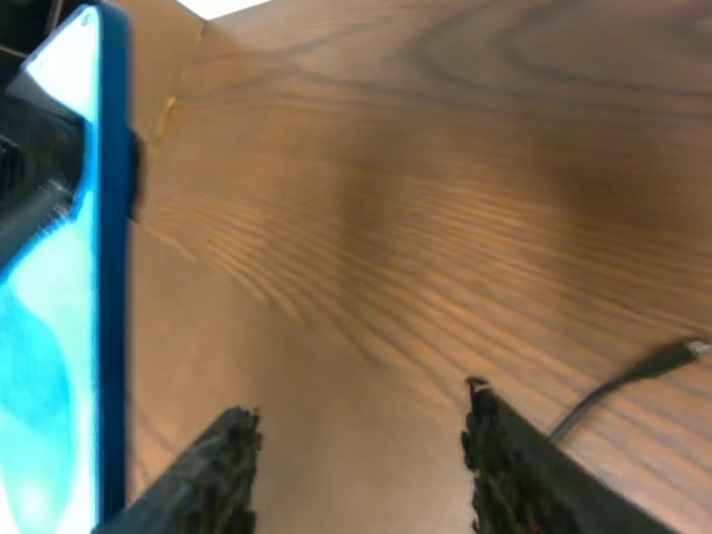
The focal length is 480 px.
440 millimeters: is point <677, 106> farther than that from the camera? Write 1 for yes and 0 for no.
0
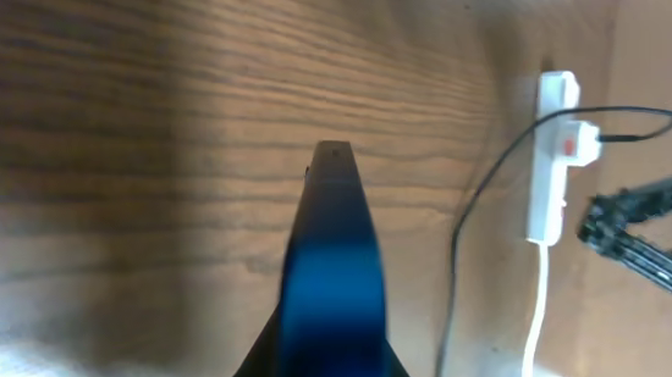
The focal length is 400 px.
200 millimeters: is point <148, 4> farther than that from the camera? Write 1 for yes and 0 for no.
0
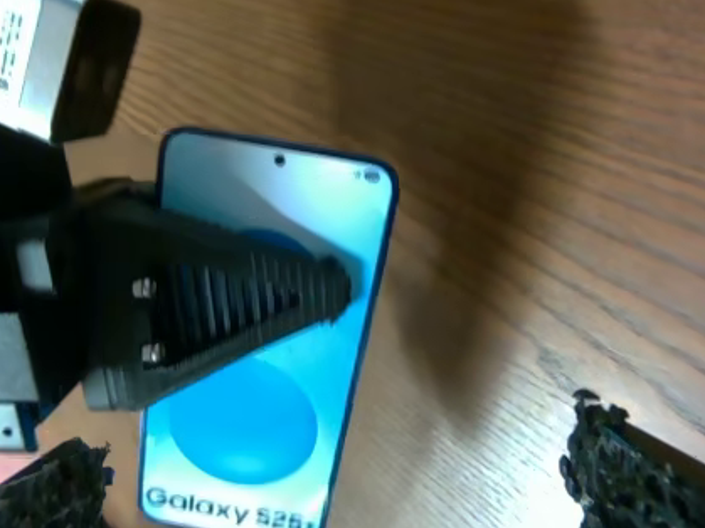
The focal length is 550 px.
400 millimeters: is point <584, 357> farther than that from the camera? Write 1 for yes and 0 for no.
0
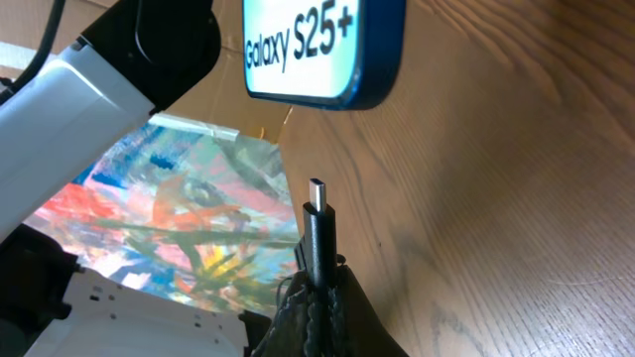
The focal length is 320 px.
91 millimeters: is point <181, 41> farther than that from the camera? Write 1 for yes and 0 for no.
1
